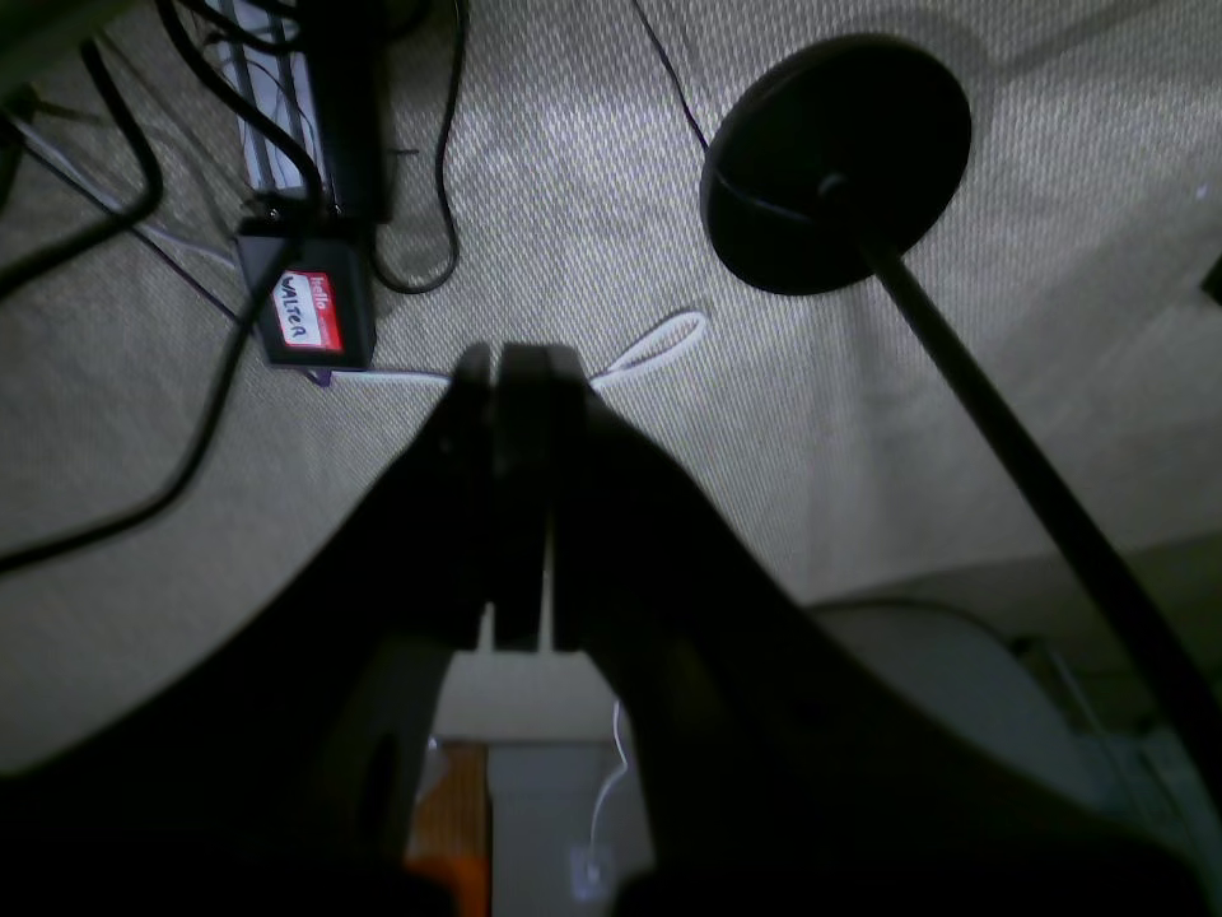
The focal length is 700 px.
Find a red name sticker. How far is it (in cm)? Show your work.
Pixel: (306, 303)
Endpoints: (298, 271), (311, 349)
Apparent size = sqrt((311 - 298)^2 + (349 - 271)^2) = 79 px
Actual size ≈ 7.0 cm
Distance from the camera = focal length * actual size / apparent size = 700 * 7.0 / 79 = 62.0 cm
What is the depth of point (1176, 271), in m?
0.686
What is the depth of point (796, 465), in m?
0.880
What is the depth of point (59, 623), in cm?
110.1
